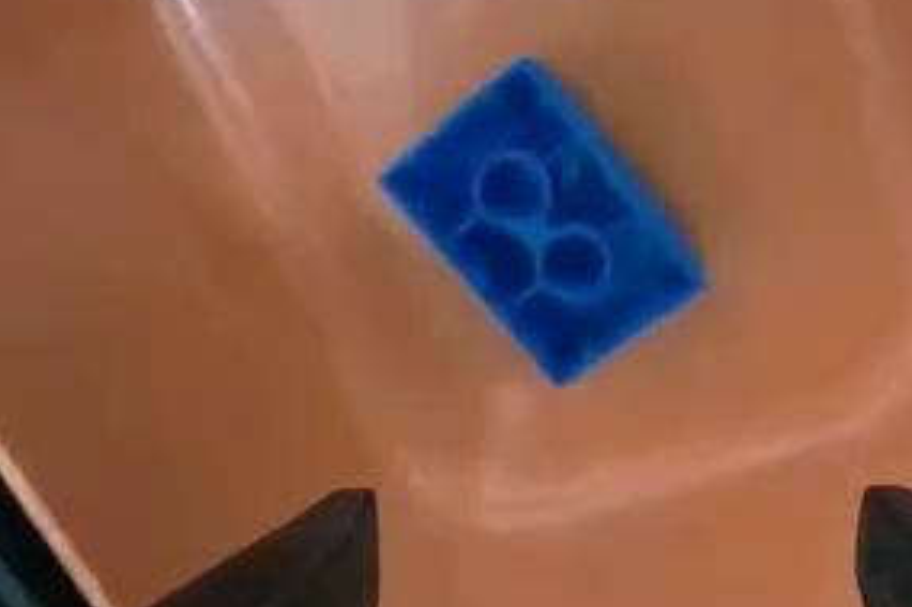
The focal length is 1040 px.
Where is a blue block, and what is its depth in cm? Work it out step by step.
Position in the image: (515, 187)
Edge pixels: (453, 113), (636, 333)
Size in pixels = sqrt((636 - 453)^2 + (333 - 113)^2) = 286 px
Physical size ≈ 5.0 cm
Depth = focal length * physical size / size in pixels = 1040 * 5.0 / 286 = 18.2 cm
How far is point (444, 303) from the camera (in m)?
0.201
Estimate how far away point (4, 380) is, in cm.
14.0
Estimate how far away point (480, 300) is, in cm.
20.0
